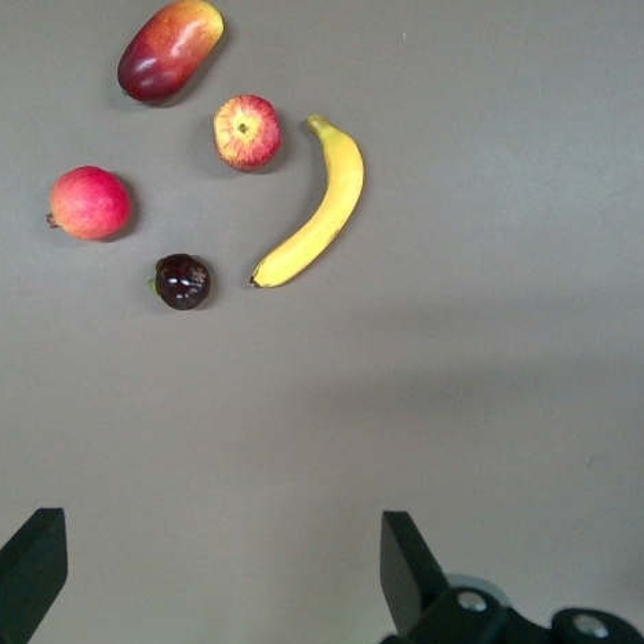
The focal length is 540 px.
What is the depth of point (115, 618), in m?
0.68
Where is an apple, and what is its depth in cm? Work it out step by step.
Pixel: (244, 123)
Endpoints: (247, 95), (247, 171)
Apparent size = 171 − 95 = 76 px
True size ≈ 7.2 cm
Depth = focal length × true size / apparent size = 540 × 7.2 / 76 = 51.2 cm
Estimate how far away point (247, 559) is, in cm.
65.8
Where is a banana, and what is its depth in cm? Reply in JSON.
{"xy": [287, 261], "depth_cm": 56.7}
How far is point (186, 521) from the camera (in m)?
0.65
